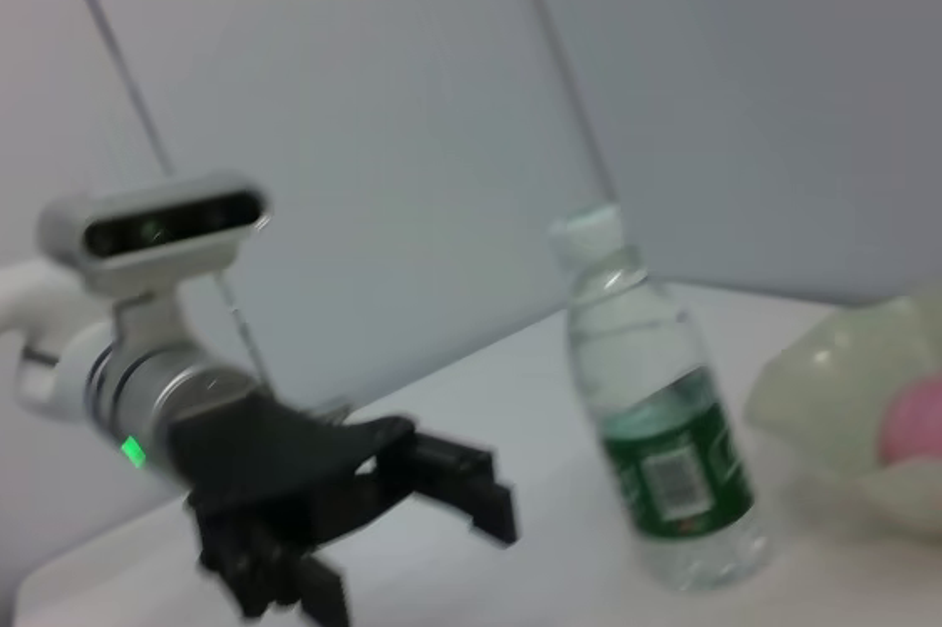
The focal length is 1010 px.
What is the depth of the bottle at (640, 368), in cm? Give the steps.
Physical span ≈ 17.7 cm
Endpoints: (587, 211), (714, 587)
Span in the image = √((714 − 587)² + (587 − 211)²) = 397 px
Distance = focal length × physical span ÷ span in the image = 1010 × 17.7 ÷ 397 = 45.0 cm
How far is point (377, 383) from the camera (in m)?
0.90
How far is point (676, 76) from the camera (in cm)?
77.1
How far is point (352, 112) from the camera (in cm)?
84.9
